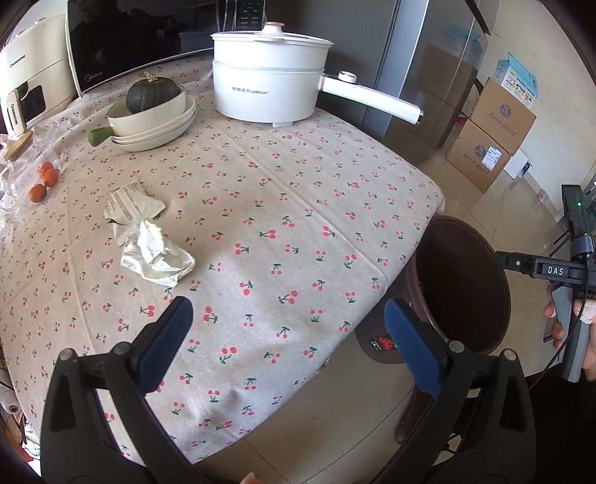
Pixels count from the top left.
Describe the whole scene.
A table covered with a patterned cloth holds a white electric pot with a long handle, a stack of white bowls with a dark green squash on top, crumpled paper and a clear bag with small orange-red items. A dark bin stands on the tiled floor beside the table, with cardboard boxes further back. Dark gripper jaws show at the bottom, and a hand holds another device at the right edge.
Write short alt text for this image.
A wrist-camera view of a cloth-covered table with a white pot, bowls and crumpled paper, next to a dark bin.
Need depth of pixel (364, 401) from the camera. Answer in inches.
15.7
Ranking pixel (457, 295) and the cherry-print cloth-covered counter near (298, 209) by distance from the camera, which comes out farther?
pixel (457, 295)
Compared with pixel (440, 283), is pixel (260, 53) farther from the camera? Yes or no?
No.
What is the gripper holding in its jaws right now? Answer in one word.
Nothing
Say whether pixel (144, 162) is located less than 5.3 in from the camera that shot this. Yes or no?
No.
